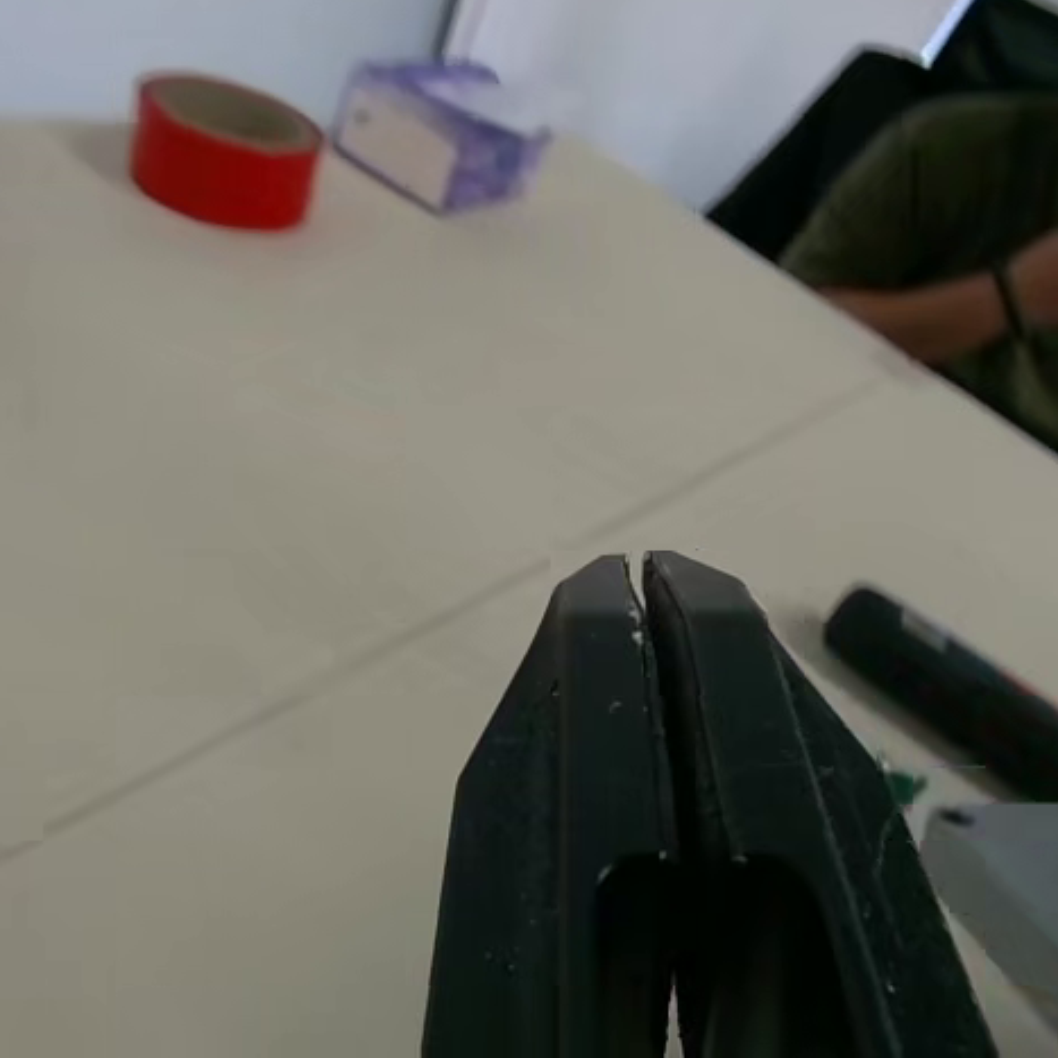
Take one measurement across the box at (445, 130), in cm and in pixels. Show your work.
Physical span ≈ 13.0 cm
Opposite edges: (354, 77), (530, 180)
Span in the image = sqrt((530 - 354)^2 + (180 - 77)^2) = 204 px
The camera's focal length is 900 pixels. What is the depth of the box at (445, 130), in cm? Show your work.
Depth = focal length * physical span / span in the image = 900 * 13.0 / 204 = 57.4 cm
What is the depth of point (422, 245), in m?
0.53
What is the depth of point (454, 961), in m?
0.06
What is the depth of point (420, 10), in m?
0.87
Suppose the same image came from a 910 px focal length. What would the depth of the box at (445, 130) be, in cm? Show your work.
Depth = focal length * physical span / span in the image = 910 * 13.0 / 204 = 58.0 cm
